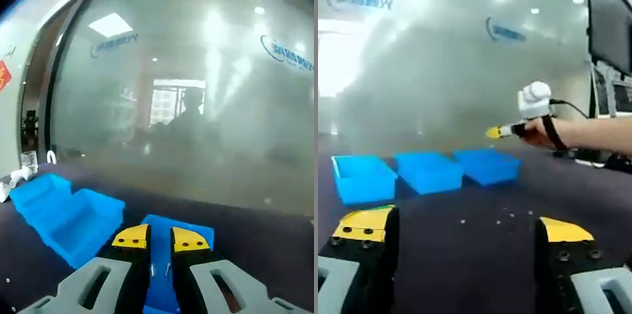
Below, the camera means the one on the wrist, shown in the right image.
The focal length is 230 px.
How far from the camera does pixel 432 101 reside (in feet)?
2.58

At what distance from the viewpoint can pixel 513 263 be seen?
0.27m

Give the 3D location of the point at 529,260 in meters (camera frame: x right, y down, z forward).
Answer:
(0.073, 0.144, 0.279)

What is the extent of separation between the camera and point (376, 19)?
587 millimetres

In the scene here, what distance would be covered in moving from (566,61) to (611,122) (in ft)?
3.30

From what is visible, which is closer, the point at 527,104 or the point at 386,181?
the point at 386,181

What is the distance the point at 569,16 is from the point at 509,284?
1.47 metres

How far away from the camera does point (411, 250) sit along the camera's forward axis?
0.28 m

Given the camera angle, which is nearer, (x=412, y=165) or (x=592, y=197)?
(x=592, y=197)

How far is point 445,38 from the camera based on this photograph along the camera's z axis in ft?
2.45

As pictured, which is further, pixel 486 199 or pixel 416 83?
pixel 416 83

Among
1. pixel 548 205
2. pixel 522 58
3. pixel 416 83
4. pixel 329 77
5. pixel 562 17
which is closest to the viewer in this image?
pixel 548 205

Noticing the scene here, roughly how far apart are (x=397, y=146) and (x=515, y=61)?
648mm

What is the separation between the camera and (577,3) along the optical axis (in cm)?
115.9

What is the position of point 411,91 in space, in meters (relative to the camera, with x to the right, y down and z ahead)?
(-0.222, -0.221, 0.732)

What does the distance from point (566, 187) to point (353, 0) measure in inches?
33.77

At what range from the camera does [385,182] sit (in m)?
0.41

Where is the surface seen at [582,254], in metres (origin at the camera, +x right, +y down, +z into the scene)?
(0.043, 0.041, 0.077)

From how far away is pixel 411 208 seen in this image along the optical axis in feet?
1.33

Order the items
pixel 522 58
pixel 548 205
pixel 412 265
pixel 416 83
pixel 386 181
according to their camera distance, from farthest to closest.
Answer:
pixel 522 58
pixel 416 83
pixel 548 205
pixel 386 181
pixel 412 265

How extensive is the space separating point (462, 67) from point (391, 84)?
0.945 feet

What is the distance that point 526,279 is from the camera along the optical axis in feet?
0.80

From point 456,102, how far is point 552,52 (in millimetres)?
669
